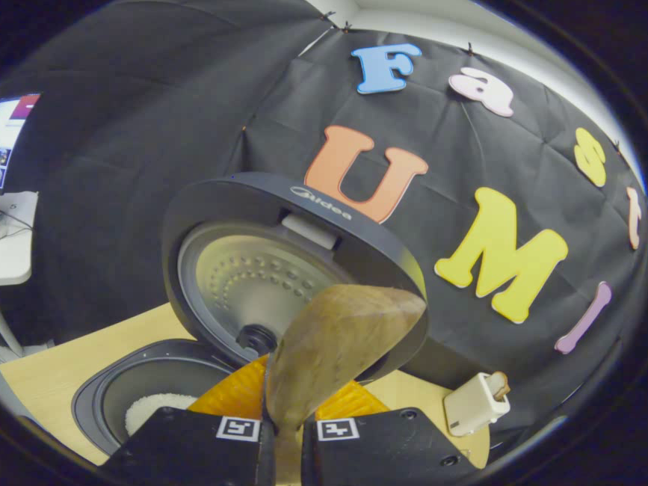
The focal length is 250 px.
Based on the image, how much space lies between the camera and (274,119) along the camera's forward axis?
2.550 ft

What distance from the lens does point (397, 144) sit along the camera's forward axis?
0.682 metres

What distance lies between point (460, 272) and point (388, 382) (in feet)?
1.289

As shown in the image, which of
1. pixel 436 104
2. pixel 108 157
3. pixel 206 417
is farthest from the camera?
pixel 436 104

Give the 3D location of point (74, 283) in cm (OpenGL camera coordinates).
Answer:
(-86.1, -13.4, -50.7)

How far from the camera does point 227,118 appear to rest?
2.327 ft

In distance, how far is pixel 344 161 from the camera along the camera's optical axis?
0.724 m

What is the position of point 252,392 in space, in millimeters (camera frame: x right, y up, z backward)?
(-29, -75, -87)

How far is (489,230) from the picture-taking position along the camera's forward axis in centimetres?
57.2

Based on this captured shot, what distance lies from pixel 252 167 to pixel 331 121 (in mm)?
331

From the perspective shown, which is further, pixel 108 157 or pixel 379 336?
pixel 108 157

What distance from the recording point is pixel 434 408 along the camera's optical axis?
50.1 cm

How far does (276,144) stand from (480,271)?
77.1 cm

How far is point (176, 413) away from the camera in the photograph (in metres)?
0.054

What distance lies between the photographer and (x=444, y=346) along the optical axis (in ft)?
1.941

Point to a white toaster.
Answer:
(475, 403)

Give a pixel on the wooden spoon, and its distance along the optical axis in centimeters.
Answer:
(334, 349), 6.8 centimeters

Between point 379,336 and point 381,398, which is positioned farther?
point 381,398

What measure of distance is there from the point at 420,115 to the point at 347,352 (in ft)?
2.762
